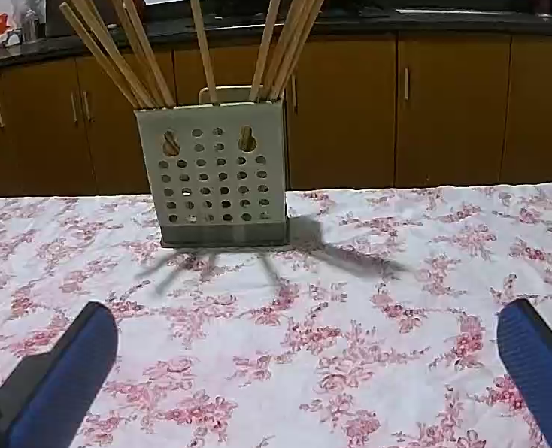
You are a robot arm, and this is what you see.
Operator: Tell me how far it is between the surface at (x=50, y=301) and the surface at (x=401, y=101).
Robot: Straight line: 1381 millimeters.
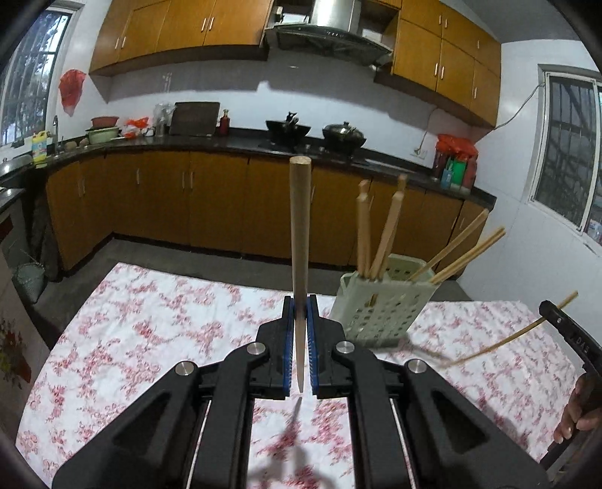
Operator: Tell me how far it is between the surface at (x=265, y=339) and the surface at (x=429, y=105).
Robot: Straight line: 2331 millimeters.
